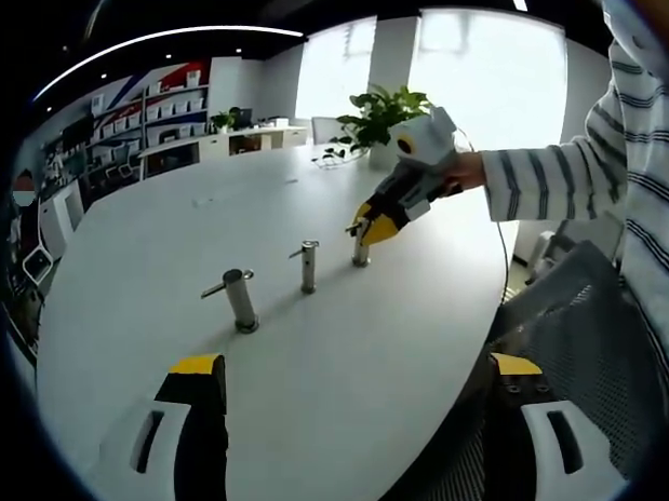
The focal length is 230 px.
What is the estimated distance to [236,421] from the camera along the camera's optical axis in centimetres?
13.1

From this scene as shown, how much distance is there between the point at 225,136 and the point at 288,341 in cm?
294.7

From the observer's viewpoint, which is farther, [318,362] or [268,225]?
[268,225]

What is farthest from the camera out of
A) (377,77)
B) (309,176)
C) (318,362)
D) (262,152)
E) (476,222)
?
(377,77)

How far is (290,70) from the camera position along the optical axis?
346.3 cm

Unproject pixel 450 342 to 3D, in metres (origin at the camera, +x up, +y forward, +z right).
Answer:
(-0.100, 0.209, 0.124)

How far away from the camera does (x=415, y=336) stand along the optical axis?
0.715ft

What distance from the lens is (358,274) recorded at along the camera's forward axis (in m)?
0.299

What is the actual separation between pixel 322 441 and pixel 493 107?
263.8 cm

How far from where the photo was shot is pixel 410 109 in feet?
2.446

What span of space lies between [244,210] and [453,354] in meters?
0.444

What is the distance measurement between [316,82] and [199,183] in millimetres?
3700

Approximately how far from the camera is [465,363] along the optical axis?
185 mm

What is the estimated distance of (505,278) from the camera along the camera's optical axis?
0.313 meters

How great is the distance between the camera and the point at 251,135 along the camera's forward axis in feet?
10.828

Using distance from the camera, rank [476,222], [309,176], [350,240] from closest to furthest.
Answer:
[350,240] → [476,222] → [309,176]

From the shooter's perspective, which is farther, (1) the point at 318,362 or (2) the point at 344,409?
(1) the point at 318,362

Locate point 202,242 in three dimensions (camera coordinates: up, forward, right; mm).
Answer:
(15, 336, -221)

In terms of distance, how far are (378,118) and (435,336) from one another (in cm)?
80.8

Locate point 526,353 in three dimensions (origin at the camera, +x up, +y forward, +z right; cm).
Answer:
(-11.6, 16.9, 21.5)

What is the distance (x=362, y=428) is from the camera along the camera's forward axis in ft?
0.451

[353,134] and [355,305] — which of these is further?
[353,134]

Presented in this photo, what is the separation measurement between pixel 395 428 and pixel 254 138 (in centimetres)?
406.0
